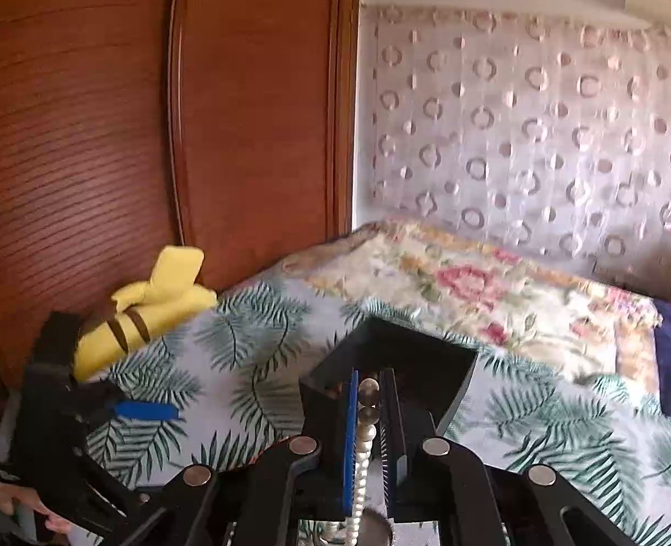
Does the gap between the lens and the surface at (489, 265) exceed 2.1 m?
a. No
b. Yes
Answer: a
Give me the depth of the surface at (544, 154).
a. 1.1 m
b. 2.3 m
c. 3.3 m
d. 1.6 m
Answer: d
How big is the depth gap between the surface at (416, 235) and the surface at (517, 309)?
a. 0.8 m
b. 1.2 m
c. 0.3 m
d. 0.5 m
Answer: d
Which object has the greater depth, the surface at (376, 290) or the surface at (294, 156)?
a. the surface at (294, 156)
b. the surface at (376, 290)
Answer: a
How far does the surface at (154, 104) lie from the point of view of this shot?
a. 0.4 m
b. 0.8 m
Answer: b
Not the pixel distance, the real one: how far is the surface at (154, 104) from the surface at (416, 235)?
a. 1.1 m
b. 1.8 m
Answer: a
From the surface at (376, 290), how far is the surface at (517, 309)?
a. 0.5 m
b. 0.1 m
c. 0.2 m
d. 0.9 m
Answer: a
